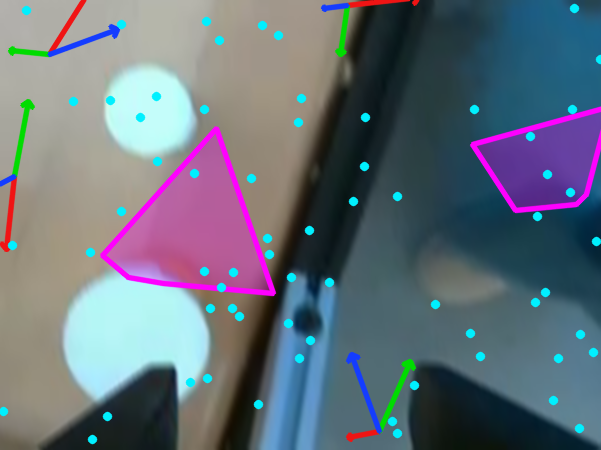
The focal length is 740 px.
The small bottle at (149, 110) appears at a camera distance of 22.1 centimeters.
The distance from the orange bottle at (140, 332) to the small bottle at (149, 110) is 6.7 centimeters.
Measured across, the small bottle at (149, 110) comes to 2.7 centimeters.
